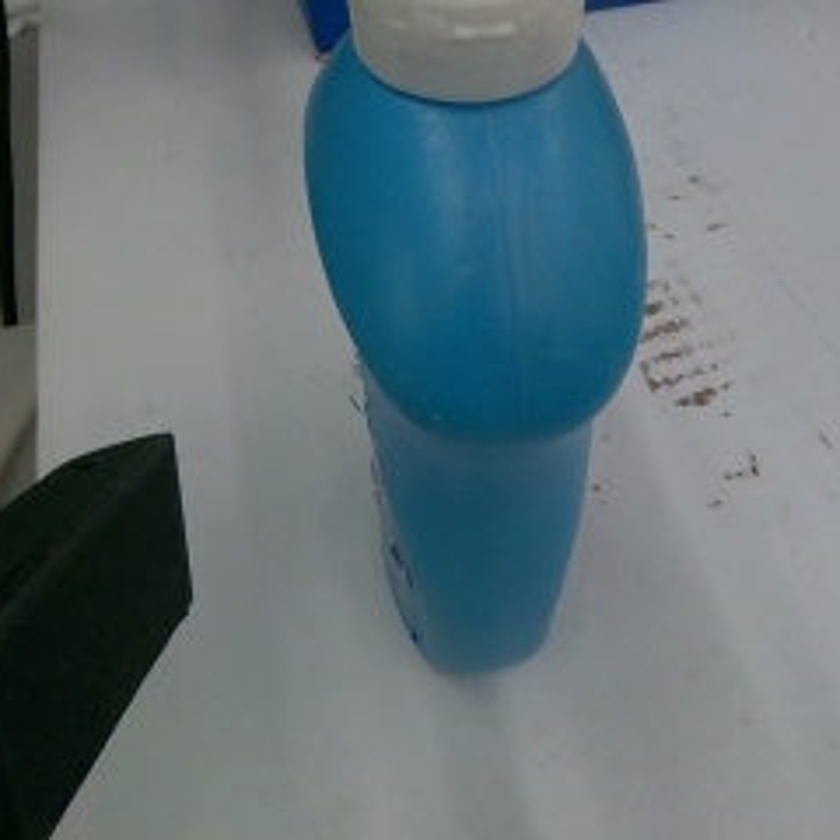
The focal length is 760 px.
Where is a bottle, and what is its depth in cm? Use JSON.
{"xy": [481, 351], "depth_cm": 10.5}
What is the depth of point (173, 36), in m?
0.415
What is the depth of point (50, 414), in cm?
28.1
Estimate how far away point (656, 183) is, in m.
0.350
